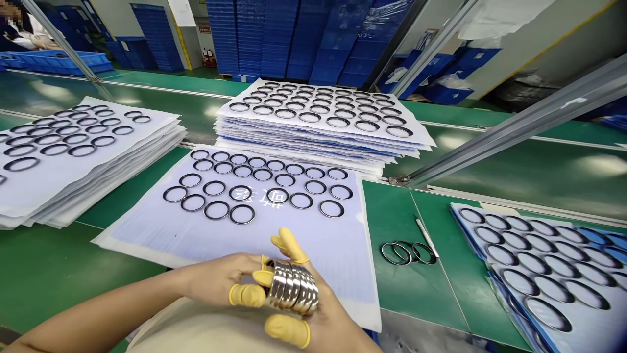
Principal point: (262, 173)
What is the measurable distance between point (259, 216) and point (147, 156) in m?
0.467

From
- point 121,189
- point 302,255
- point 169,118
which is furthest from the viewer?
point 169,118

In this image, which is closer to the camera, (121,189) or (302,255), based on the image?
(302,255)

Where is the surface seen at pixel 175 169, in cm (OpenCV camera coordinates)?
(-24.4, -1.5, 43.6)

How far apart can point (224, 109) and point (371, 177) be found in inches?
19.80

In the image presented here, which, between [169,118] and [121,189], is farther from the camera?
[169,118]

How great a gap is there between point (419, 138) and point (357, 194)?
0.212m

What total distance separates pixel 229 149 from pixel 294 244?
0.390 meters

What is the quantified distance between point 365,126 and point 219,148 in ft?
1.314

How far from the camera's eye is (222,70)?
11.925 feet

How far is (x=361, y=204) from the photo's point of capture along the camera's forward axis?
1.217 ft

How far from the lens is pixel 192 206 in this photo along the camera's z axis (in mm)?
352

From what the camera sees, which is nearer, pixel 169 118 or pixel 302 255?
pixel 302 255

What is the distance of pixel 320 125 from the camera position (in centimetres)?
36.3

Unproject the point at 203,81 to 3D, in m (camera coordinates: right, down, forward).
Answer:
(-0.497, -1.026, 1.301)

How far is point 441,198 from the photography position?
498 mm

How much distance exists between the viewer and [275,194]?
1.264 feet

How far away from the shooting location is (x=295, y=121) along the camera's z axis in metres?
0.372

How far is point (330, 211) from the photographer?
1.160 ft

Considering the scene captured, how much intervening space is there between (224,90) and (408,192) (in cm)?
133.3

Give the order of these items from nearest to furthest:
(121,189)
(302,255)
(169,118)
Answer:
1. (302,255)
2. (121,189)
3. (169,118)

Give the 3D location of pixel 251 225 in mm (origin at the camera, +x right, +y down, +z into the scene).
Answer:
(-23, 146, 327)

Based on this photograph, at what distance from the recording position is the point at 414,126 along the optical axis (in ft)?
1.226
